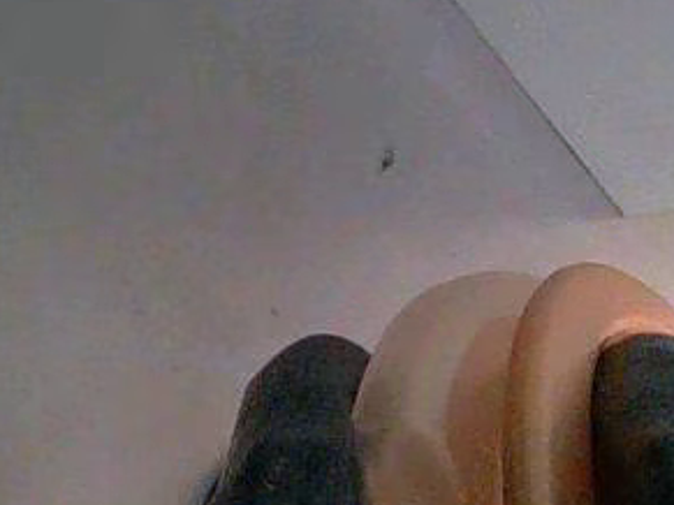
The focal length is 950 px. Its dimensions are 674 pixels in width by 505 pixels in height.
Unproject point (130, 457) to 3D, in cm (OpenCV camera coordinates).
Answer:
(-14.3, 14.4, 66.0)

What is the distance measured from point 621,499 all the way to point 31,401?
0.64 m

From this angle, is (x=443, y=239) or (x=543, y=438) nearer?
(x=543, y=438)

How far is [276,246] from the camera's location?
691 millimetres

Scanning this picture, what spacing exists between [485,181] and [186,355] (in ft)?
0.84

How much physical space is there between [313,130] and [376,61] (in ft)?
0.23

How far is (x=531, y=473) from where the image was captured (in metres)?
0.07

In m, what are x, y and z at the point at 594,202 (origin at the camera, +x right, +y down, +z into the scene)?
(0.203, -0.039, 0.738)

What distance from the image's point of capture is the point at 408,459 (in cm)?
7.7

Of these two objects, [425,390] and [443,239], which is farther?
[443,239]

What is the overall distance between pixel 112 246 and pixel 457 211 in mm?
252

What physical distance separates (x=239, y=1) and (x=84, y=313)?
0.25m

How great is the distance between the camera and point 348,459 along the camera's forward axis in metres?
0.07

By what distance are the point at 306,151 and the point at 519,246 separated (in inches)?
7.00

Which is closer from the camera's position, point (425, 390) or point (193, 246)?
point (425, 390)

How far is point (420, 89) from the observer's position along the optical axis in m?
0.71

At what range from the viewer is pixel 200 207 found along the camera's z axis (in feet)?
2.24

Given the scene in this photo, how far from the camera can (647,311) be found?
0.10 m

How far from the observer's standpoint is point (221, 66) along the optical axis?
2.268 ft

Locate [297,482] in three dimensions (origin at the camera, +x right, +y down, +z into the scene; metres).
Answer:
(-0.003, 0.017, 0.069)

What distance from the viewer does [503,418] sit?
0.08 metres
